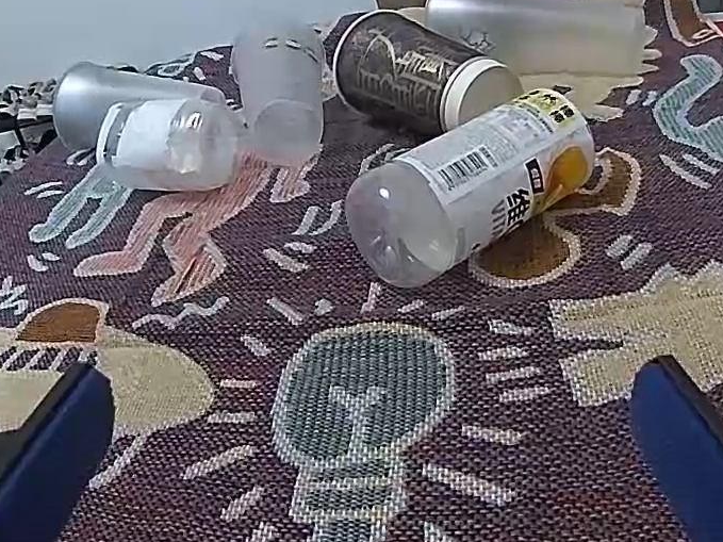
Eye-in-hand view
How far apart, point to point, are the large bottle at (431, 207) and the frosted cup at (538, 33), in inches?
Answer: 11.8
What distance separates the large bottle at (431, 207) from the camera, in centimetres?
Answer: 30.7
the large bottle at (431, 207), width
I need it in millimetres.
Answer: 58
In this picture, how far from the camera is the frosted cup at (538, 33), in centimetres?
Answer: 54.5
